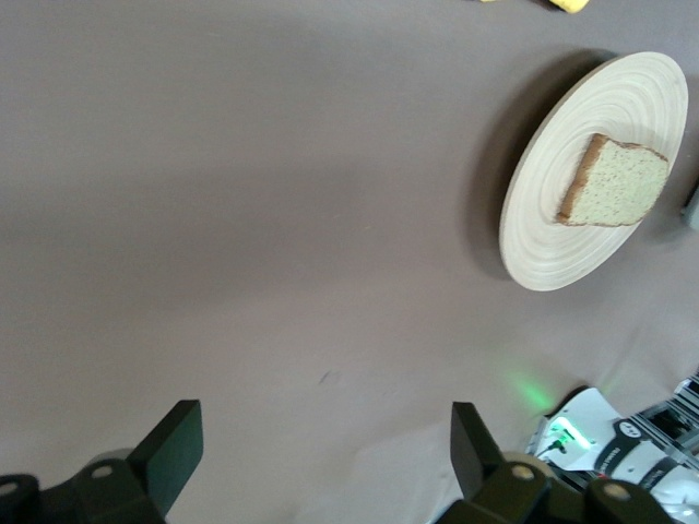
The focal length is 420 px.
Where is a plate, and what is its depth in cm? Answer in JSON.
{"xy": [631, 100], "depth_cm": 49.8}
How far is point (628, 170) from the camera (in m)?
0.54
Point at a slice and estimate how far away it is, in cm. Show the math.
Location: (619, 180)
Endpoints: (598, 225), (635, 144)
Size in the image = √((635 − 598)² + (225 − 144)²) = 89 px
True size ≈ 10.9 cm
Depth = focal length × true size ÷ size in the image = 420 × 10.9 ÷ 89 = 51.4 cm
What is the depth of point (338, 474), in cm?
64.7
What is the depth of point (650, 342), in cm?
101.5
